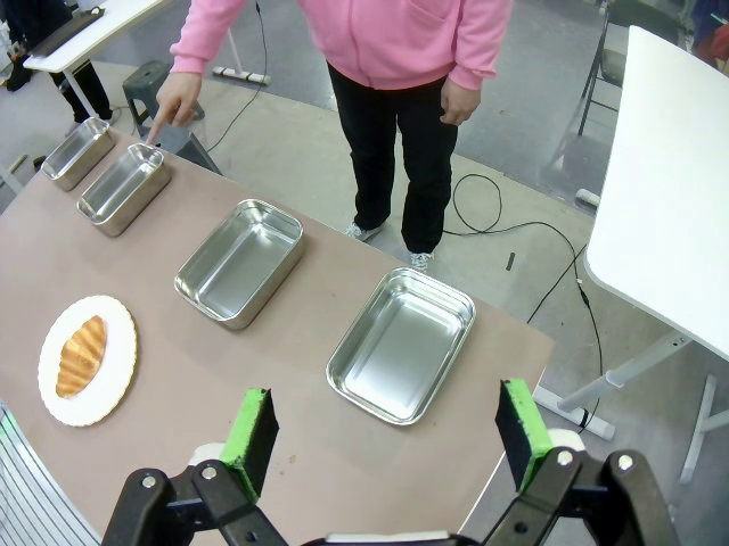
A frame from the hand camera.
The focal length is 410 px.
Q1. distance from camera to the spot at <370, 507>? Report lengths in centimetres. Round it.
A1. 45 centimetres

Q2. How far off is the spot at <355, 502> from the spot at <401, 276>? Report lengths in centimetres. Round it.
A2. 30 centimetres

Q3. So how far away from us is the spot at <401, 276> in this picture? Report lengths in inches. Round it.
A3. 21 inches

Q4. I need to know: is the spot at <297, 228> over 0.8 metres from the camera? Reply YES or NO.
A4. NO

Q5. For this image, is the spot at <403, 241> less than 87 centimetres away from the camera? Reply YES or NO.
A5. NO

